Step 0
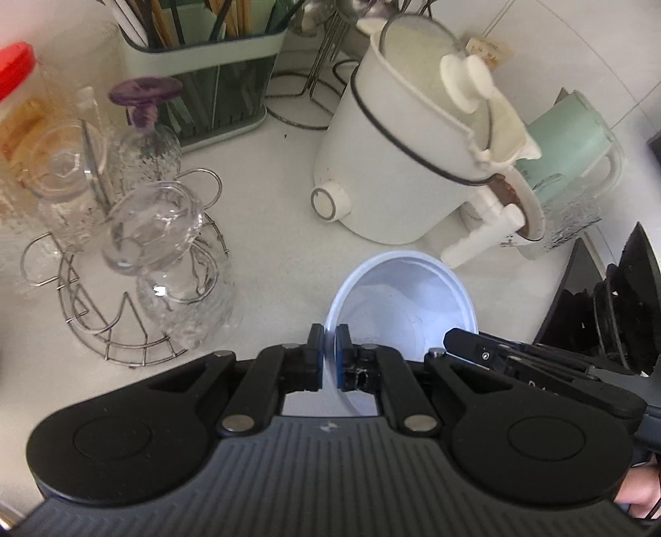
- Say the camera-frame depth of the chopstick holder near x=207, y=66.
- About 8.9 inches.
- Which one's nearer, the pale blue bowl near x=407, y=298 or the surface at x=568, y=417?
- The surface at x=568, y=417.
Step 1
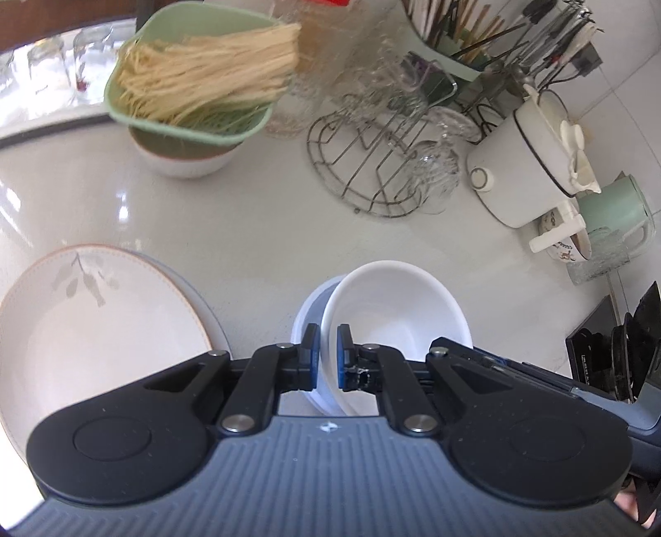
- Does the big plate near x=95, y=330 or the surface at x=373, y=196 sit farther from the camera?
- The surface at x=373, y=196.
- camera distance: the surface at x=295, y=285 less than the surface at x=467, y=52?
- Yes.
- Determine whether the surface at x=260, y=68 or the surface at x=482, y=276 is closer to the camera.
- The surface at x=260, y=68.
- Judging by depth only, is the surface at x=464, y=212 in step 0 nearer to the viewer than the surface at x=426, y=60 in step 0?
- No.
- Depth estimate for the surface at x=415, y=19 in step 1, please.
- About 12.2 inches.
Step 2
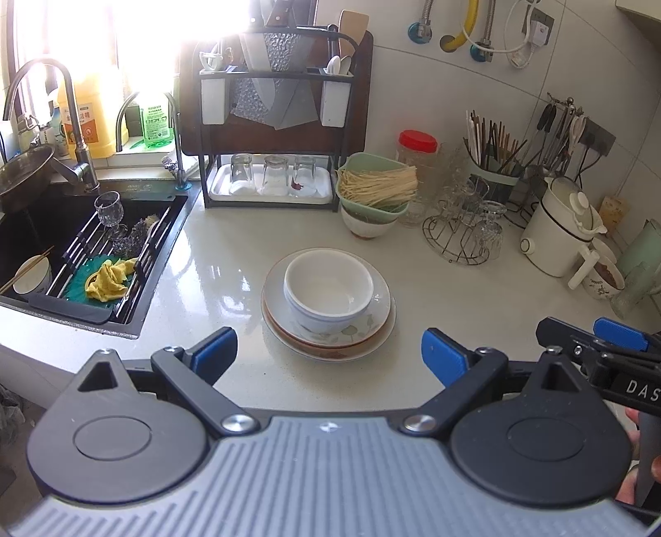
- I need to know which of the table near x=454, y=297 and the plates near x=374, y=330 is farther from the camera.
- The table.
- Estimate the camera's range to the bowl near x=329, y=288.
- About 18.5 inches.
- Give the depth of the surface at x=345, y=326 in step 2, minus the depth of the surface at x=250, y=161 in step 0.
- 2.5 inches.
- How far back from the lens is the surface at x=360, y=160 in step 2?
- About 23.5 inches.
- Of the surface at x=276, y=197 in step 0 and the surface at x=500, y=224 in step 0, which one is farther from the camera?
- The surface at x=276, y=197 in step 0.
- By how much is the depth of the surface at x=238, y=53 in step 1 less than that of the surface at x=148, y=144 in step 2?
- 21.4 inches.
